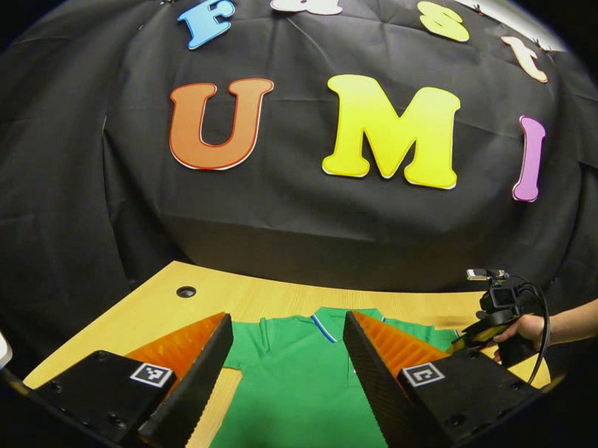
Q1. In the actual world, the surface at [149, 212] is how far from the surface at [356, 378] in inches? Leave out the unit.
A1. 28.8

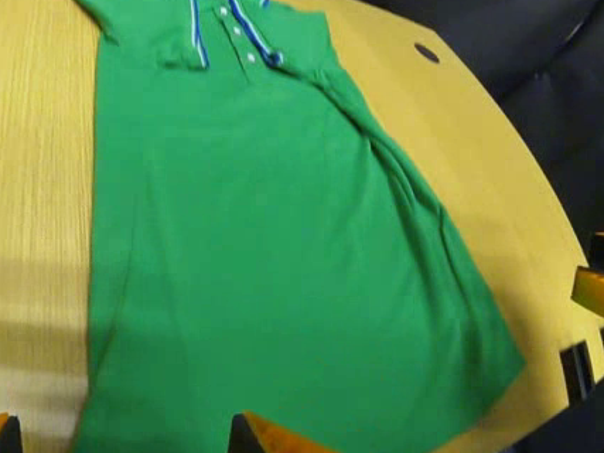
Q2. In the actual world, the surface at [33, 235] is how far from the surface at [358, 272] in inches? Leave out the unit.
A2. 8.4

